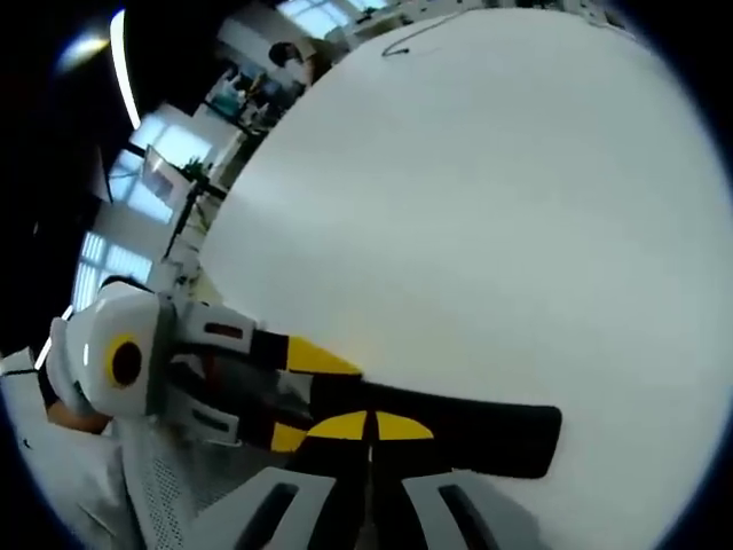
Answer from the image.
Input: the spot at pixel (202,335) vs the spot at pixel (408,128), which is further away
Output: spot at pixel (408,128)
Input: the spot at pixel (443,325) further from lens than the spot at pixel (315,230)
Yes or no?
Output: No
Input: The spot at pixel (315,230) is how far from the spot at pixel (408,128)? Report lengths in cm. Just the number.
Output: 15.5
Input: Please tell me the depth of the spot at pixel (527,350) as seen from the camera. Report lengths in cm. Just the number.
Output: 10.6
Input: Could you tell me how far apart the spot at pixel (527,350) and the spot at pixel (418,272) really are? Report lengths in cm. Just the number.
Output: 8.6
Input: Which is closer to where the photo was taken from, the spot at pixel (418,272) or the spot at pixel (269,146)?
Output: spot at pixel (418,272)
